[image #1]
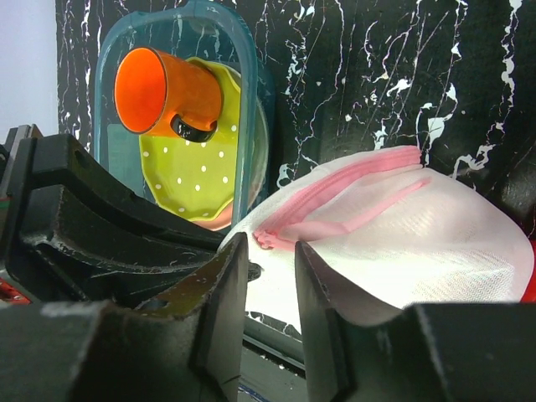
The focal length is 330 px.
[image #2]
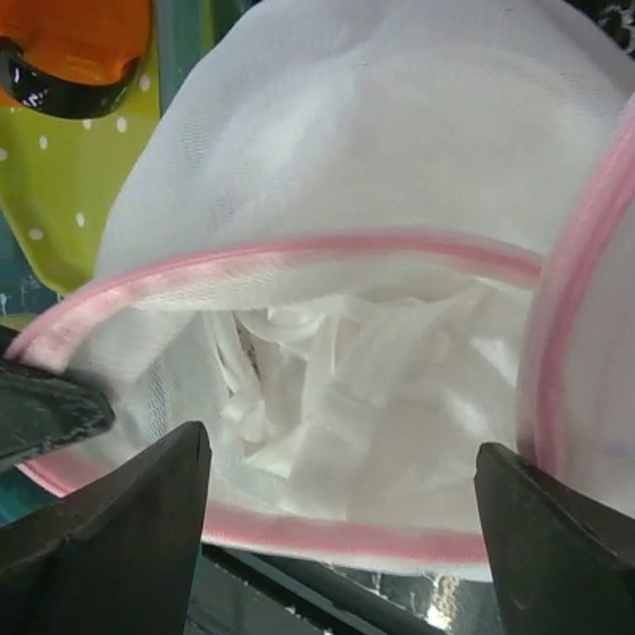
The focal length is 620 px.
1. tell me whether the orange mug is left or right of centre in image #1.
left
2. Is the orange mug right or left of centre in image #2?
left
